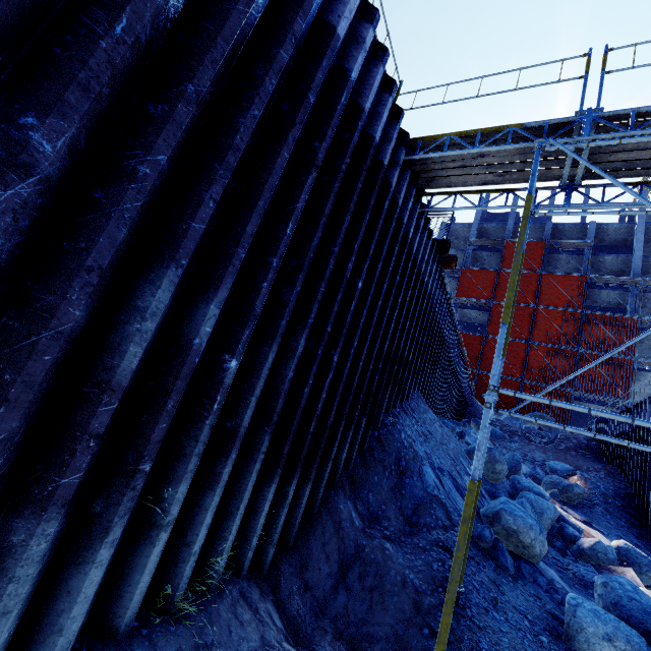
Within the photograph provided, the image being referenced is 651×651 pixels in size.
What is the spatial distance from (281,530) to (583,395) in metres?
34.9

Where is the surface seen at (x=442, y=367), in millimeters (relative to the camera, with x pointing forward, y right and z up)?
(13055, 4712, -1693)

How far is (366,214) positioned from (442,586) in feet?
18.8

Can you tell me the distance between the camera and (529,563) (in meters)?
6.46

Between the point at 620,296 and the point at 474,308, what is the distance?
45.2 ft

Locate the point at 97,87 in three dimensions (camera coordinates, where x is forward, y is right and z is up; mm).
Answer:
(1945, -1365, 1419)

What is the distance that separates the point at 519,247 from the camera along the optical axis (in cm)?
446

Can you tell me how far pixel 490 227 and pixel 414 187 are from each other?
41086 millimetres

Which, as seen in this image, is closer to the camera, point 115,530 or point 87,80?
point 87,80

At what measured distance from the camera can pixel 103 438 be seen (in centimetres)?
235

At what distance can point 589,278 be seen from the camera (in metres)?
32.9

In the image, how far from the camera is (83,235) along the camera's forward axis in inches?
80.8

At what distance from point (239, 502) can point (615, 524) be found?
16.2 meters

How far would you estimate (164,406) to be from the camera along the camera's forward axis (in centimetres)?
267

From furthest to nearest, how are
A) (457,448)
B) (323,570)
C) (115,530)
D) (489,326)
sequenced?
(489,326) > (457,448) > (323,570) > (115,530)

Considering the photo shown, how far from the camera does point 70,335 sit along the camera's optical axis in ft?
6.74

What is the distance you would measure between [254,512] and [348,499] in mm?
2288

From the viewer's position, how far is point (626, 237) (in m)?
36.4

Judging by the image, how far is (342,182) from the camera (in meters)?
4.71

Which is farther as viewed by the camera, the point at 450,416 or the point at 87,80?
the point at 450,416

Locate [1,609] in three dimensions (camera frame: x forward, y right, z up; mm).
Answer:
(1942, -1933, -1697)

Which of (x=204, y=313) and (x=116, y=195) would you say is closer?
(x=116, y=195)

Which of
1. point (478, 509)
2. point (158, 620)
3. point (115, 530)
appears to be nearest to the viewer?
point (115, 530)
